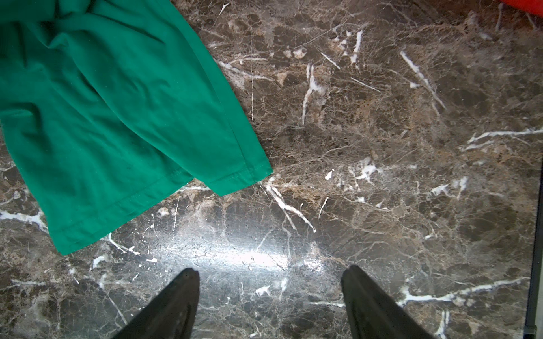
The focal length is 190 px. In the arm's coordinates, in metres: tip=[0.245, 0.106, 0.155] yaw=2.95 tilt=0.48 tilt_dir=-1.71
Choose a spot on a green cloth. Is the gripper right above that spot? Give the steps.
Green cloth: at (123, 119)
Where the gripper would land: (274, 213)
Offset right in the image ≈ -0.190 m
Offset up in the image ≈ 0.109 m
Image right, in the arm's axes = (cos(yaw), sin(yaw)) = (cos(2.95), sin(2.95)) = (-0.982, 0.190)
Image up, in the arm's axes = (-sin(yaw), cos(yaw)) = (-0.190, -0.982)
Move = offset right × image right + offset up × image up = -0.190 × (-0.982, 0.190) + 0.109 × (-0.190, -0.982) = (0.166, -0.143) m
Target = tip + move = (0.245, 0.106) + (0.166, -0.143) = (0.411, -0.037) m
Length of the move = √(0.166² + (-0.143)²) = 0.219 m
Lined up (within 0.02 m)? 0.219 ≥ 0.02, so no
